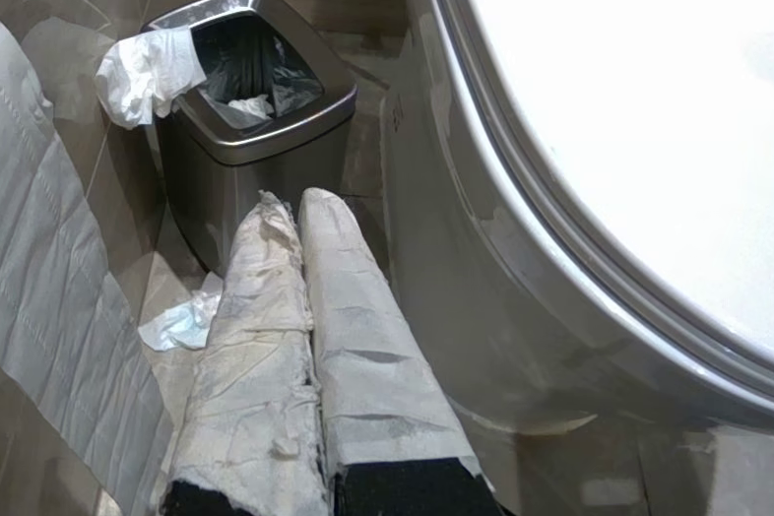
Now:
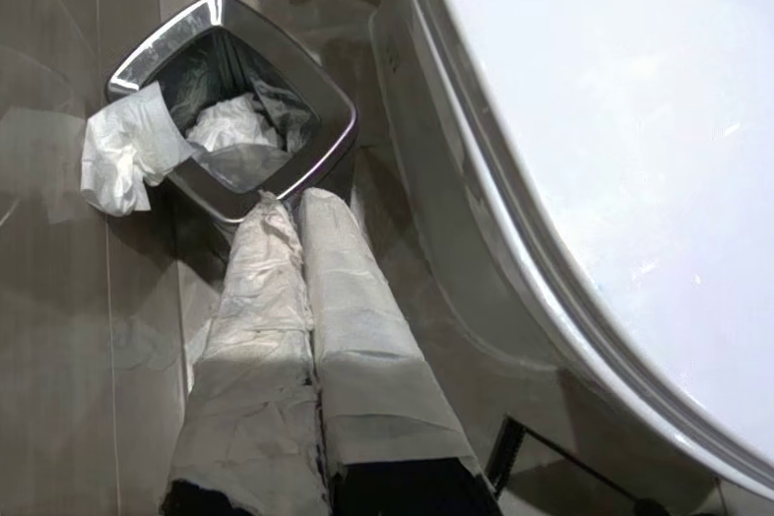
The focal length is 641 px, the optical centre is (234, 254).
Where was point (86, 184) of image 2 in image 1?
[100, 82]
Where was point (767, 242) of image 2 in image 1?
[714, 149]
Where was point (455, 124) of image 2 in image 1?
[445, 53]
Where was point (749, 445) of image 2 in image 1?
[689, 303]
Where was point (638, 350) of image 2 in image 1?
[589, 207]
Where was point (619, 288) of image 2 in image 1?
[576, 157]
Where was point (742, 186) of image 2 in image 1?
[694, 107]
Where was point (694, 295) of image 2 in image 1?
[645, 175]
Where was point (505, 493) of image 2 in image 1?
out of view
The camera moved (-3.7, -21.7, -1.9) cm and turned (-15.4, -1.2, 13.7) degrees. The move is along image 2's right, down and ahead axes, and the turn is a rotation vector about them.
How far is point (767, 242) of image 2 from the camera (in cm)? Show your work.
In image 1: (714, 149)
Lens distortion: too large to triangulate
Estimated depth: about 34.8 cm
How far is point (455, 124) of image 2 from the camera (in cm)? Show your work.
In image 1: (445, 53)
Lens distortion: small
Without the rotation = (445, 53) rotated by (15.4, 1.2, -13.7) degrees = (408, -217)
Shift in y = -217 - 124 = -341 px
Pixels from centre = -217 - 254 = -471 px
Depth = (focal length * move down - pixels from centre * move ahead) / shift = (641 * (-21.7) - (-471) * (-1.9)) / (-341) = (-13909.7 - 894.9) / (-341) = -14804.6 / (-341) = 43.4 cm
